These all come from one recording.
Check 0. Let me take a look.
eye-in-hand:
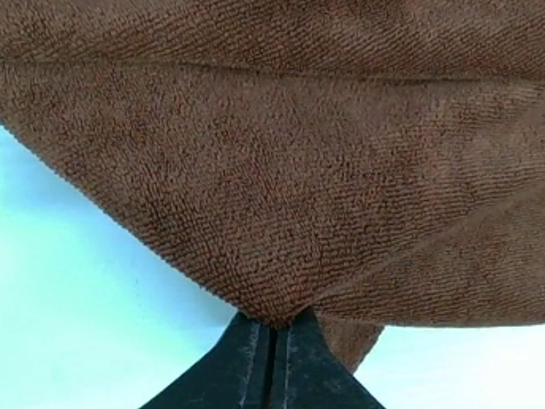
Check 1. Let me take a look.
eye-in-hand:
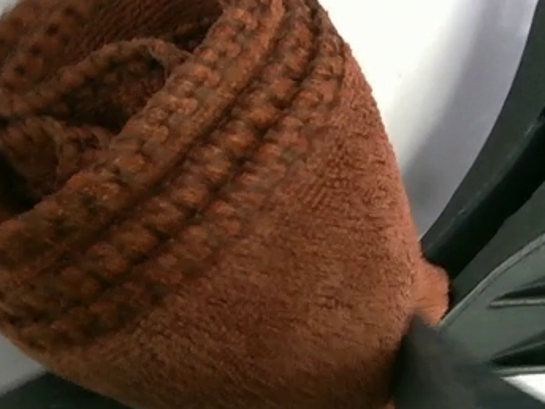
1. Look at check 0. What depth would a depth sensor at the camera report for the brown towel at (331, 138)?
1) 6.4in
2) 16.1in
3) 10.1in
1)
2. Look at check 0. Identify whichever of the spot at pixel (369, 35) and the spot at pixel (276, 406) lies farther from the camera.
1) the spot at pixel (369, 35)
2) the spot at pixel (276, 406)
1)
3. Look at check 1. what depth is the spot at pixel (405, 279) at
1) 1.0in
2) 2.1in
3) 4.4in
3)
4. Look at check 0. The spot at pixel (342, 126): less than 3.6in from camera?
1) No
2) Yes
1)
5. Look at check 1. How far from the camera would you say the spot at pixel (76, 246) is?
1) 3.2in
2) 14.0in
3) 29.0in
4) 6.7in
1)
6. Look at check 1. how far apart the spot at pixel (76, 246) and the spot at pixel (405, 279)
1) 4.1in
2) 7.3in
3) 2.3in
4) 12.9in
3)
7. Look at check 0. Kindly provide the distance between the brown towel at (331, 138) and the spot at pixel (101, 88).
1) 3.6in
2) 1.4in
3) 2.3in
3)
